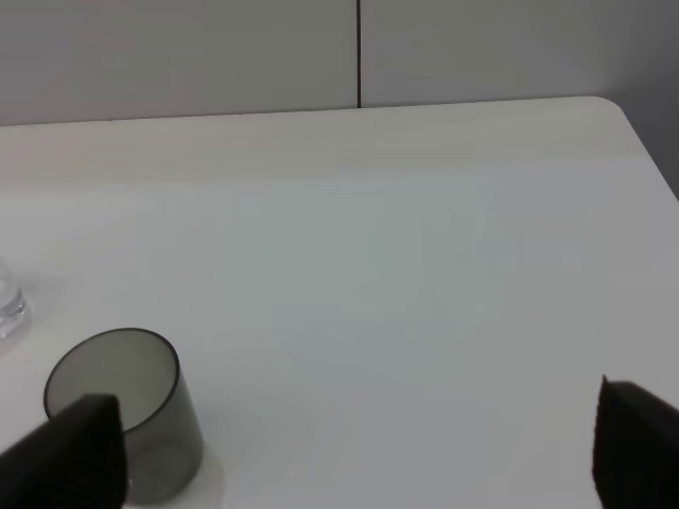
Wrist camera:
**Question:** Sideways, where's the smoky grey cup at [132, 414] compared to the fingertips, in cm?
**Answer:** It comes to 13.0 centimeters left.

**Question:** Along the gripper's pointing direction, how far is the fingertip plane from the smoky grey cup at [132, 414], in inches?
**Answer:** Around 9.1 inches forward.

